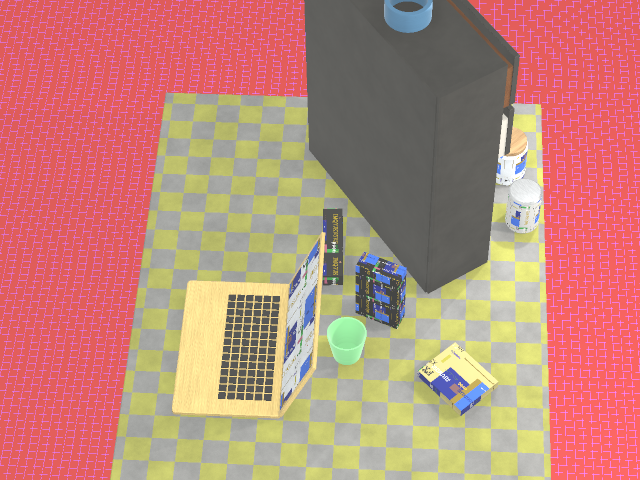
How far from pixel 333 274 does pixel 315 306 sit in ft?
0.821

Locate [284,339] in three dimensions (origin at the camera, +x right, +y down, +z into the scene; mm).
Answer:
(-75, 210, 3687)

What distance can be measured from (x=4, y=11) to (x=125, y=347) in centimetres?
136.1

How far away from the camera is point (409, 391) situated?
361.9cm

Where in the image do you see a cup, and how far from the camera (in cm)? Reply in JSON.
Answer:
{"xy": [346, 339], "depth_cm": 368.4}

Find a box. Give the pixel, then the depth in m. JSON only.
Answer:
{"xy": [380, 290], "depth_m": 3.627}

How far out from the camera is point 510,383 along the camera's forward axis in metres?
3.627

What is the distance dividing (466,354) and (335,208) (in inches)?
18.35

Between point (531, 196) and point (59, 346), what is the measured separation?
1.579 metres

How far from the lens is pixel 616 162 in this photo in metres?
5.124

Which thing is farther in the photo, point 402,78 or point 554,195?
point 554,195

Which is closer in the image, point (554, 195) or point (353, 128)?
point (353, 128)

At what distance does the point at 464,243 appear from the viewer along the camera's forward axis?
12.134 ft

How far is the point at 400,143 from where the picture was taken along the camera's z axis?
3513 mm

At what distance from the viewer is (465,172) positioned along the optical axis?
137.64 inches

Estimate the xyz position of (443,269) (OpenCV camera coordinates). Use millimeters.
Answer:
(264, 63, 3728)

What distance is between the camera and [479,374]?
11.858 feet

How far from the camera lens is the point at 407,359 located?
12.028ft

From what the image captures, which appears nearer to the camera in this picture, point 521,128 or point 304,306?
point 304,306
